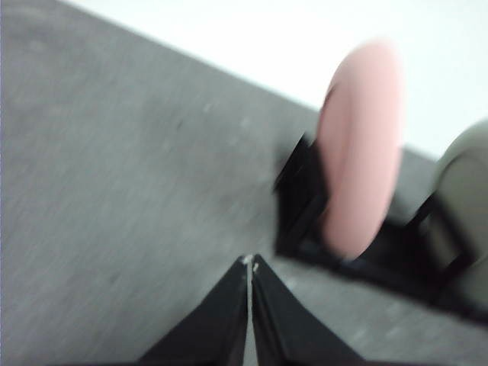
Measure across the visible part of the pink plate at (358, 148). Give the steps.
Actual span ≈ 18.9 cm
Edges: (353, 259), (364, 43)
Span in the image = √((364 - 353)² + (259 - 43)²) = 216 px
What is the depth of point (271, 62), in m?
0.699
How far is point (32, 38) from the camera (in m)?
0.492
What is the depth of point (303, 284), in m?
0.331
